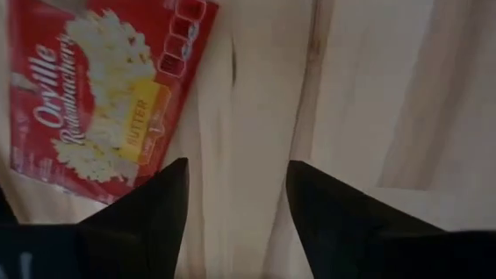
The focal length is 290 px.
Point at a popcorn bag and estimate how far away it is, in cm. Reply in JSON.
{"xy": [108, 27], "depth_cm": 14.6}
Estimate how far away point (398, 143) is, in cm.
15.6
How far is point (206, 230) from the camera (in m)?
0.210
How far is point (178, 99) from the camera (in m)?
0.162
